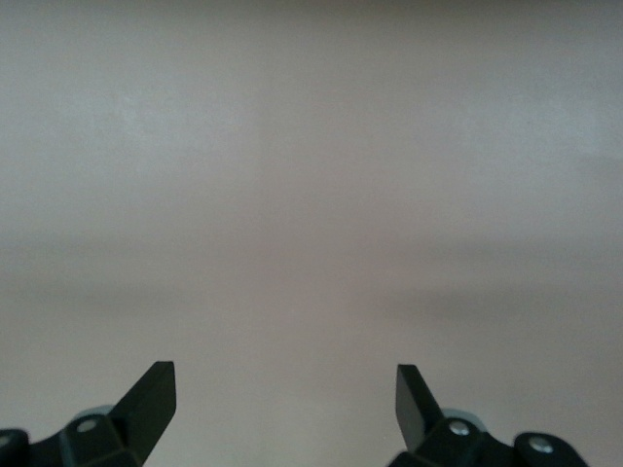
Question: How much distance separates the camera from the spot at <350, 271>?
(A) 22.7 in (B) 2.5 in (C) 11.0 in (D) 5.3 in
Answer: A

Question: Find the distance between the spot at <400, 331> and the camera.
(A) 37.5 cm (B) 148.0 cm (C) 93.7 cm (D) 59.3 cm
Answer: D

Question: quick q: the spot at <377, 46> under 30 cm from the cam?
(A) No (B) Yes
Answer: A

